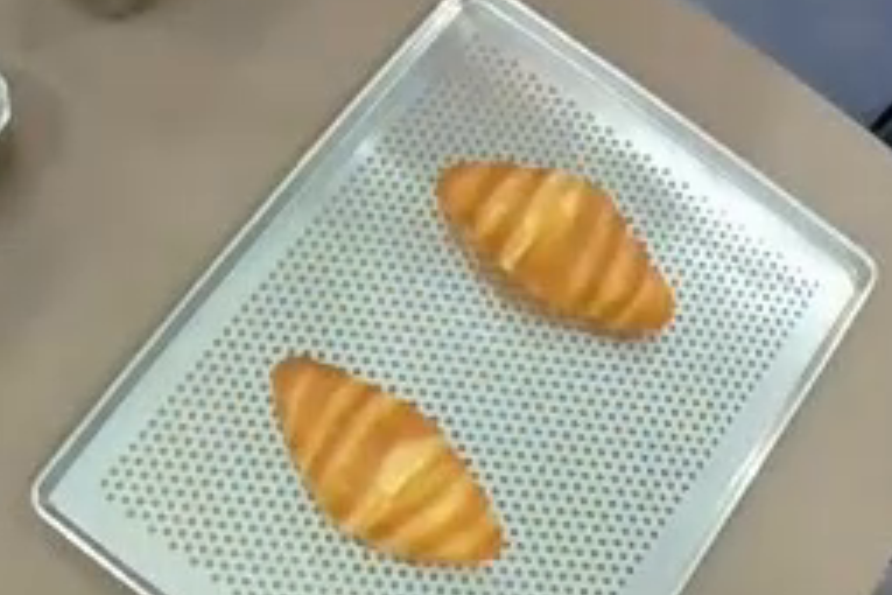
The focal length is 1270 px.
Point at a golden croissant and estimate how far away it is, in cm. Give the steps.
Pixel: (379, 463)
Edges: (277, 366), (472, 562)
Apparent span = sqrt((472 - 277)^2 + (562 - 366)^2) = 276 px
Actual span: about 14.1 cm
Distance = focal length * actual span / apparent span = 1270 * 14.1 / 276 = 64.9 cm
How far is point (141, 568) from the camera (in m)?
0.642
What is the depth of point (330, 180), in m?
0.705
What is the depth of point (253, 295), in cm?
68.3
